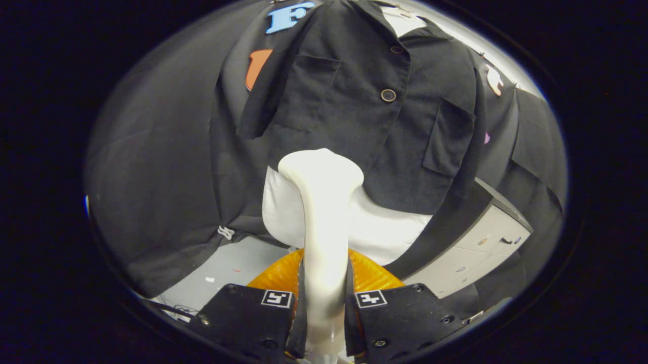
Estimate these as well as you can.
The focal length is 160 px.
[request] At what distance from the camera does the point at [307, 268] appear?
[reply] 4.1 in
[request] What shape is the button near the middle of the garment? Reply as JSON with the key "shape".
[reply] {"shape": "round"}
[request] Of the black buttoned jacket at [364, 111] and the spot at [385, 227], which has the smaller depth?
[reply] the black buttoned jacket
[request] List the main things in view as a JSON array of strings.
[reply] ["black jacket", "white object with a long handle", "gripper", "black fabric", "blue letter F", "orange shape", "grey-white box-like object"]
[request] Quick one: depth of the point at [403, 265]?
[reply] 16.5 in
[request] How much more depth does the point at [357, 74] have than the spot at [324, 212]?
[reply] 2.6 in
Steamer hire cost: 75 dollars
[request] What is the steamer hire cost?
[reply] 75 dollars
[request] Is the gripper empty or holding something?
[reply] The gripper is holding something.
